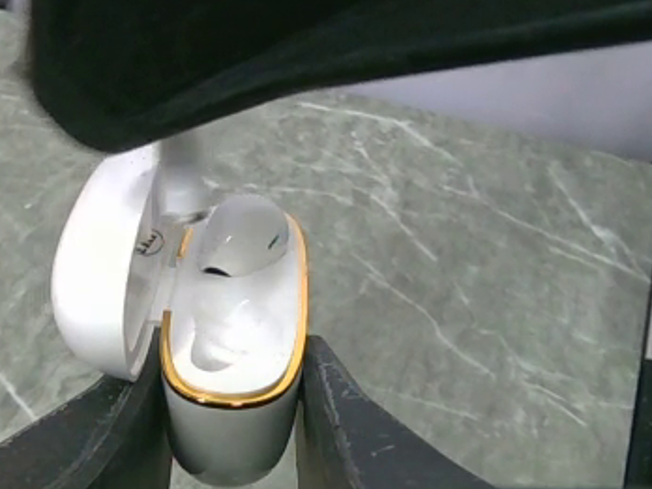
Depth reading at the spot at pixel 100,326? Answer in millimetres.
102 mm
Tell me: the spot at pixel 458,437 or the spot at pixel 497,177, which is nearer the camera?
The spot at pixel 458,437
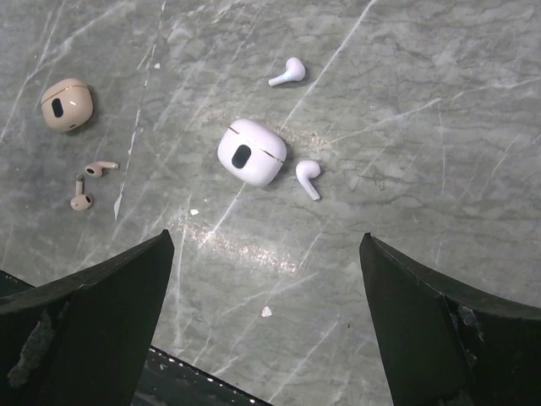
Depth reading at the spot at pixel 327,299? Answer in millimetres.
258 mm
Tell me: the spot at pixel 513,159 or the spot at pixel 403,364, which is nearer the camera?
The spot at pixel 403,364
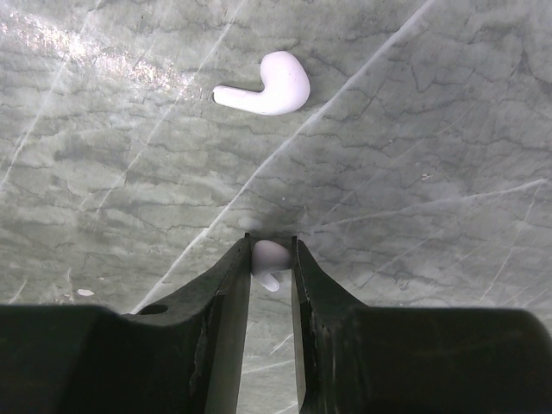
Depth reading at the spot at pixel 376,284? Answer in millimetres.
164 mm
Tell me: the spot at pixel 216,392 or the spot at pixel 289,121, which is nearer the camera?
The spot at pixel 216,392
